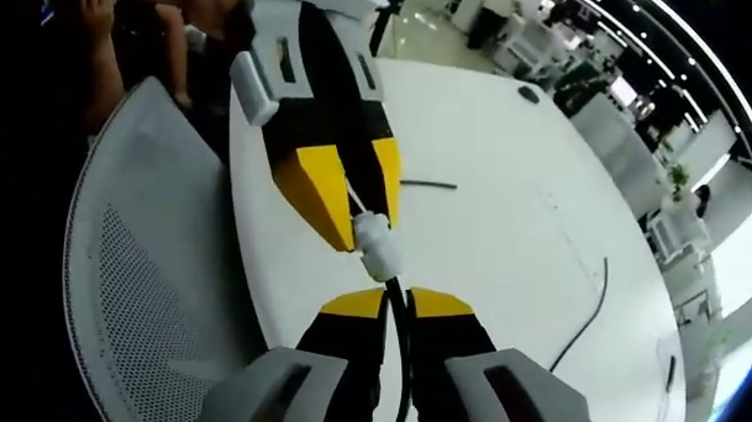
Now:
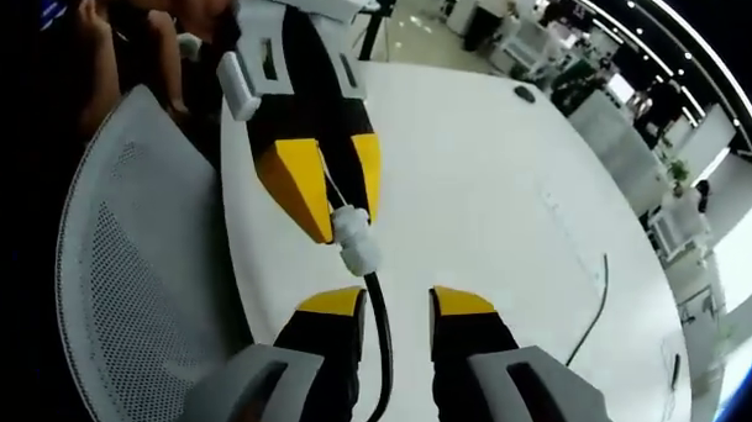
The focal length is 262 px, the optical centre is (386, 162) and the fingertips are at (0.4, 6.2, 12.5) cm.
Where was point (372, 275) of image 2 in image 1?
[393, 280]
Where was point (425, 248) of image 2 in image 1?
[432, 249]
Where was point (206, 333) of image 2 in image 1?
[215, 331]
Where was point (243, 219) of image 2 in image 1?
[252, 215]
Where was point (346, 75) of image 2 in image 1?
[364, 76]
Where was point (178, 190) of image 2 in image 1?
[187, 185]
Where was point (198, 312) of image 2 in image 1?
[206, 310]
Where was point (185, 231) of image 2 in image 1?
[194, 227]
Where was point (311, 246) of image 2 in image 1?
[329, 251]
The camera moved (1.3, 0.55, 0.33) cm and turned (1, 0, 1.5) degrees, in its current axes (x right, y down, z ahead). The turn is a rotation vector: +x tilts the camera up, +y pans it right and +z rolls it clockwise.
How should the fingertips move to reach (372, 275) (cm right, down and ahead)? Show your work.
Match in image 1: (393, 280)
Lens distortion: too large to triangulate
Estimated depth ≈ 11.5 cm
Right of the camera ≈ -0.7 cm
Down from the camera ≈ 5.3 cm
From the fingertips = (right, down, depth) − fingertips = (-0.7, 5.3, 11.5) − (0.4, 6.2, 12.5) = (-1.1, -0.9, -1.0) cm
Between the fingers? yes
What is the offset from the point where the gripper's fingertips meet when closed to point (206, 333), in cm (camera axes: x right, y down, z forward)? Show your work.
Match in image 1: (215, 331)
Lens distortion: too large to triangulate
Estimated depth ≈ 17.5 cm
Right of the camera ≈ -18.3 cm
Down from the camera ≈ 17.5 cm
From the fingertips = (right, down, depth) − fingertips = (-18.3, 17.5, 17.5) − (0.4, 6.2, 12.5) = (-18.7, 11.3, 5.0) cm
Between the fingers? no
